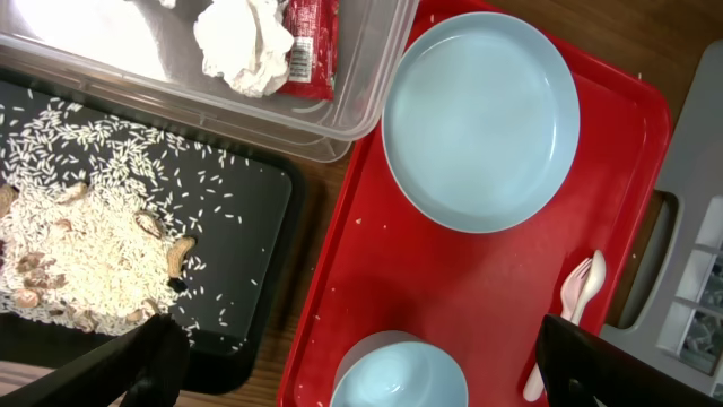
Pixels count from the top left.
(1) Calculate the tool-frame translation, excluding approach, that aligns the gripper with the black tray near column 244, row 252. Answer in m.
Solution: The sideways and vertical offset from the gripper's axis to the black tray near column 244, row 252 is 0.097 m to the left and 0.096 m down.
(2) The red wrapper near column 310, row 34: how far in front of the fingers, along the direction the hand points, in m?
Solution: The approach-axis offset between the TCP and the red wrapper near column 310, row 34 is 0.234 m.
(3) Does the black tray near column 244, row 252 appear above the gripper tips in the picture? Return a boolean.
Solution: True.
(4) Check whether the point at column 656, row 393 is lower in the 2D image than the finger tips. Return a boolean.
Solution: True.
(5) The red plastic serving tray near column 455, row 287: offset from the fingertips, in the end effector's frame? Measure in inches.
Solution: The fingertips will meet the red plastic serving tray near column 455, row 287 after a gripper-frame move of 3.5 in to the right, 5.9 in down and 8.1 in forward.
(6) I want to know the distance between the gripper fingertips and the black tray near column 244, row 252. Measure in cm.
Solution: The gap between the jaw tips and the black tray near column 244, row 252 is about 22.8 cm.
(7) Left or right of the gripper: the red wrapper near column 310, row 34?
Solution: The side of the gripper that the red wrapper near column 310, row 34 is on is the left.
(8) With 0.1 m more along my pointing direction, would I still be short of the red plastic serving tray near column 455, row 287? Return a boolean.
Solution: True
